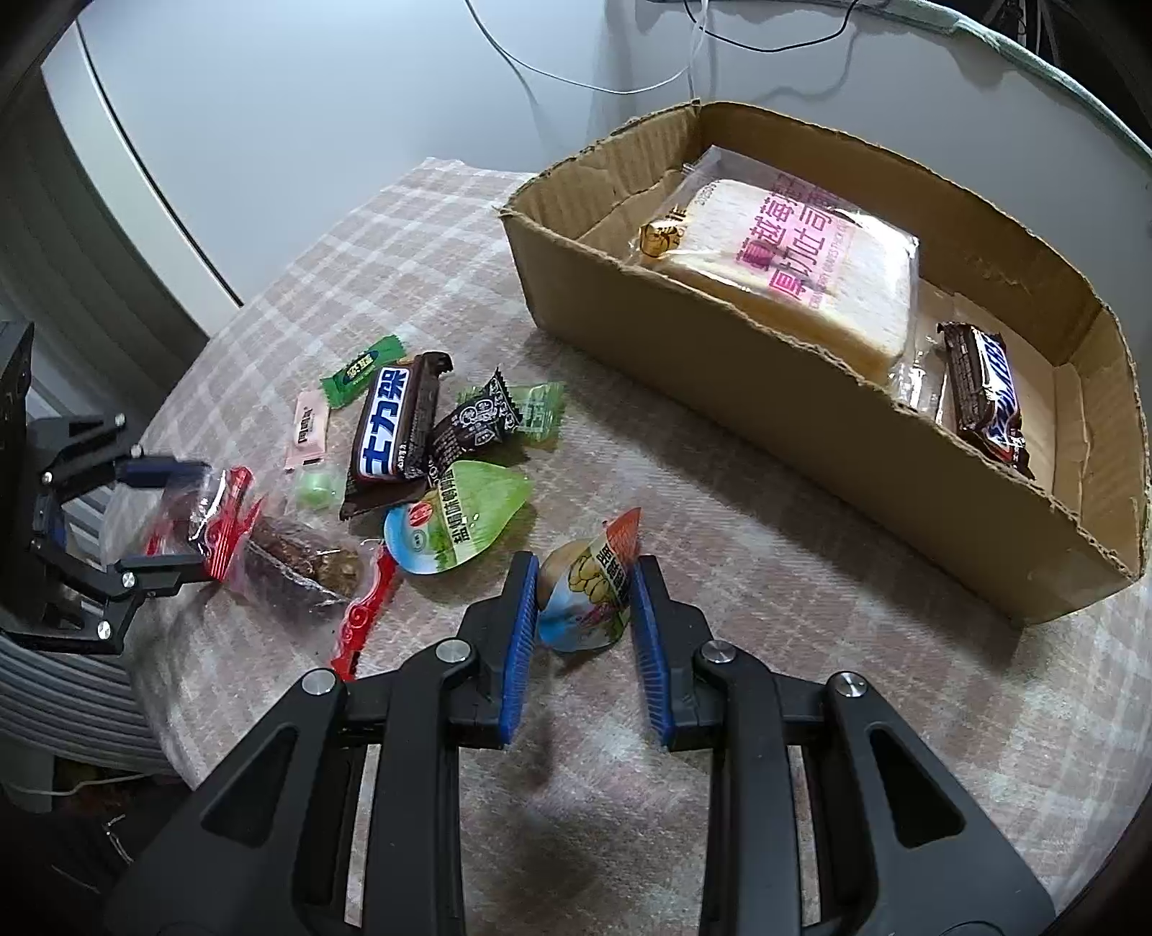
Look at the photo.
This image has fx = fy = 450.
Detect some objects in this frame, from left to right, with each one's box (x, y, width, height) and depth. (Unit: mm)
clear red snack package: [224, 498, 173, 182], 129 mm
packaged sandwich bread: [633, 147, 285, 237], 139 mm

